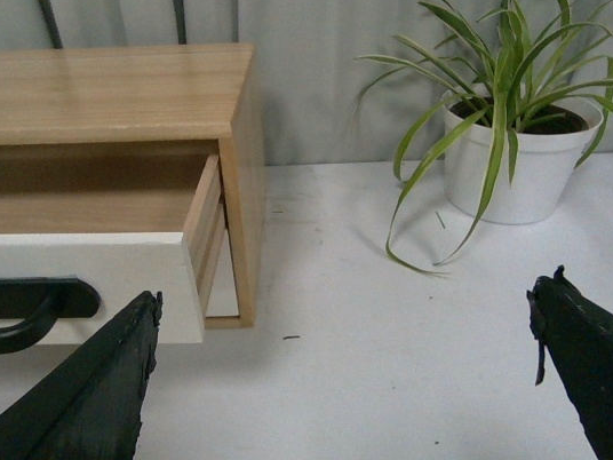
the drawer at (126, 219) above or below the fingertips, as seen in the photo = above
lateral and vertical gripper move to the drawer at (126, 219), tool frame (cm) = left 14, then down 13
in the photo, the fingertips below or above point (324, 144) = below
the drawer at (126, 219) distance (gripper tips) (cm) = 30
